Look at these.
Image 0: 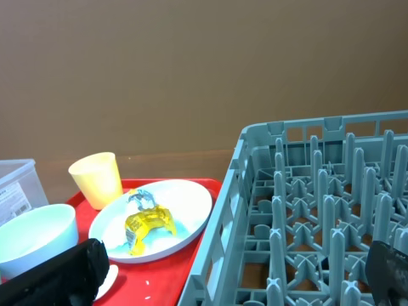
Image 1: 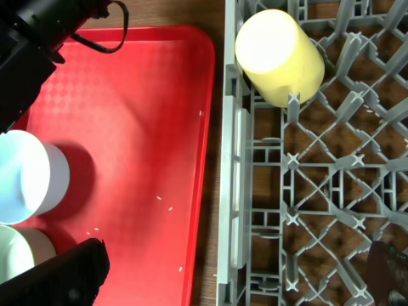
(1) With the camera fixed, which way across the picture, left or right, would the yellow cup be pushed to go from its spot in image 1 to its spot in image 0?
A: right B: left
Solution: B
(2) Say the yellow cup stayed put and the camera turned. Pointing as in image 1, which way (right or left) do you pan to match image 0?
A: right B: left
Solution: A
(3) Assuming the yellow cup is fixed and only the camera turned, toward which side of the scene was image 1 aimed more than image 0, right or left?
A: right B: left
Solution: B
